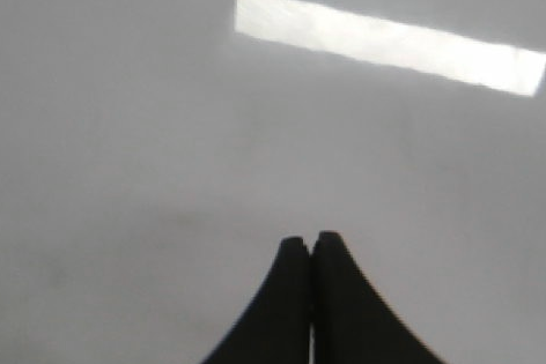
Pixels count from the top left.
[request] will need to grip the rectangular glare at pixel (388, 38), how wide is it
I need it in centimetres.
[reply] The rectangular glare at pixel (388, 38) is approximately 1.8 centimetres in width.
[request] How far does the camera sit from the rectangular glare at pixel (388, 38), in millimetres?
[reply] The rectangular glare at pixel (388, 38) sits 217 millimetres from the camera.
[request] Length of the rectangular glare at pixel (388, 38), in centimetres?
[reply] In the real world, the longest dimension of the rectangular glare at pixel (388, 38) is about 12.0 centimetres.
